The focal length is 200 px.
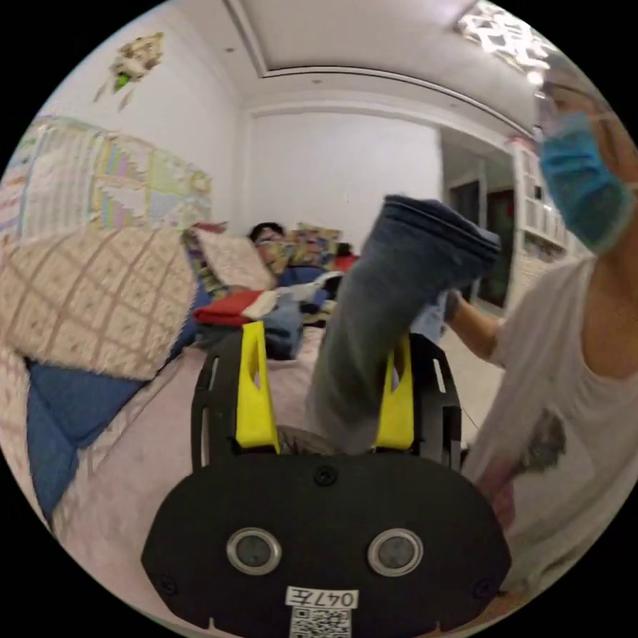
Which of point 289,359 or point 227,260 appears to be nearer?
point 289,359

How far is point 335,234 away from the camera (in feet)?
10.235

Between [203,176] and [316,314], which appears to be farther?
[203,176]

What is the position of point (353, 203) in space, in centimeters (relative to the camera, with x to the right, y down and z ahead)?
(61.3, -209.1, 322.9)

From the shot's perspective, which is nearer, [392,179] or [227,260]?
[227,260]

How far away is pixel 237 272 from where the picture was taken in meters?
2.058

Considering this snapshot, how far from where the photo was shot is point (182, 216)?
1852 mm

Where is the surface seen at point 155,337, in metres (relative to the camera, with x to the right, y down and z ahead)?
(-0.899, 0.097, 0.881)

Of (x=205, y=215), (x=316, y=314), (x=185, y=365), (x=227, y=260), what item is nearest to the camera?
(x=185, y=365)

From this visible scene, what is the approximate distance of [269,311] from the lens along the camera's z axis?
3.846ft

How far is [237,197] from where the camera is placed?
3.019 metres

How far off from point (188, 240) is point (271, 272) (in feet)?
4.989

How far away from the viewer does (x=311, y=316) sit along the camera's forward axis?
163.7cm

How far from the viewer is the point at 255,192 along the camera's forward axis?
310.6 centimetres

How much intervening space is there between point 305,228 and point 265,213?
0.901 meters

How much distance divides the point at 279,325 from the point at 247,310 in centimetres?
19.2

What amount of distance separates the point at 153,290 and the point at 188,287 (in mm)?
335

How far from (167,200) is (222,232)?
0.763 meters

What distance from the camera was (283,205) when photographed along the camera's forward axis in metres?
3.229

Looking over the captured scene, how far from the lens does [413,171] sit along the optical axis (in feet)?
9.714

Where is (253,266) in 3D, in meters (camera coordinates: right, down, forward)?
(-0.851, -0.683, 2.477)

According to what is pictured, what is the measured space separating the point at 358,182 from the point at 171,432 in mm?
4018

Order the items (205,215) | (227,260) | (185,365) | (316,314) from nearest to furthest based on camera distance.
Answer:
(185,365) < (316,314) < (227,260) < (205,215)
